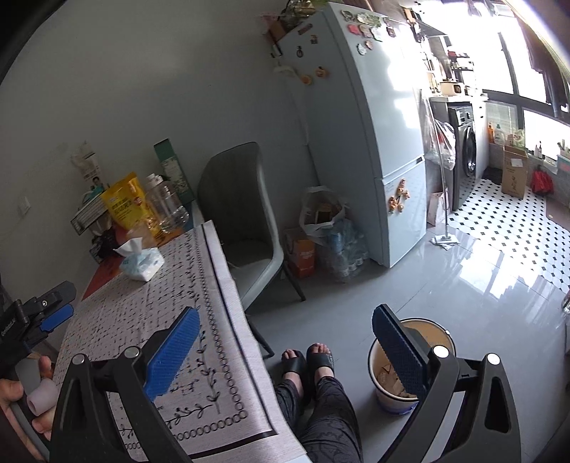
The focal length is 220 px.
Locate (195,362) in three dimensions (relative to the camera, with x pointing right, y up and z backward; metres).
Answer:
(-0.131, -0.172, -0.267)

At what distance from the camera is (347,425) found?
39.2 cm

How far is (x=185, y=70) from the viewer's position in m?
0.793

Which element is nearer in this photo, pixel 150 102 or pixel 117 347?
pixel 117 347

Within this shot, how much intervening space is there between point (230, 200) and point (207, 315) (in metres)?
0.802

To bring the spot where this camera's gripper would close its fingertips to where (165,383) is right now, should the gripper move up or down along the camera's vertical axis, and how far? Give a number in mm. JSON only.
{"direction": "down", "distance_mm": 21}

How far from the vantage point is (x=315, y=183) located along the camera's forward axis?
1382mm

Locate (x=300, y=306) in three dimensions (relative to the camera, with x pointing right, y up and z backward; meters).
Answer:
(0.092, -0.360, -1.227)

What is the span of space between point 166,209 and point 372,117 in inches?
35.60

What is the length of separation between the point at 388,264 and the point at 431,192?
649 millimetres

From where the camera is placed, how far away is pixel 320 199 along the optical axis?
1314 millimetres

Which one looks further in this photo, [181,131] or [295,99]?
[295,99]

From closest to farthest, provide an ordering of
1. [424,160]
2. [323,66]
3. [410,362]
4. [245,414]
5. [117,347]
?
[410,362] < [245,414] < [117,347] < [323,66] < [424,160]

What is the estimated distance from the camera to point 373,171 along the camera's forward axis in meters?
0.929

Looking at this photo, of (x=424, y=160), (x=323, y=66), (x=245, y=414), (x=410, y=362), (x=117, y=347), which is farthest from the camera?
(x=424, y=160)

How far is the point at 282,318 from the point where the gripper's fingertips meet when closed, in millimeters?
1130

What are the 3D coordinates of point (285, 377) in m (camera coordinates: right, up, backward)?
(0.001, -0.567, -0.812)

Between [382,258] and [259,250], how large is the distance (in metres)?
0.729

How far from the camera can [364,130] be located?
82.5 cm

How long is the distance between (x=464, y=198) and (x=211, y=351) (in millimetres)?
2147

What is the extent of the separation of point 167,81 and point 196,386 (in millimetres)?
1280

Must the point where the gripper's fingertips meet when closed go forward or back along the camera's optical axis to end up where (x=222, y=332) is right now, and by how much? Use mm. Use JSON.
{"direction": "forward", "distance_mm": 176}

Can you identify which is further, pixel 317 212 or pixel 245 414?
pixel 317 212

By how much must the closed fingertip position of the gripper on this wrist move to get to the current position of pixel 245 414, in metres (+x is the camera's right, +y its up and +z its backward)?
(-0.046, -0.155, -0.061)

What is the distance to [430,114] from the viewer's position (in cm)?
97.7

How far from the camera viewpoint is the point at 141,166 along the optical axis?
0.915 meters

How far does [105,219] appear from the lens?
0.812 meters
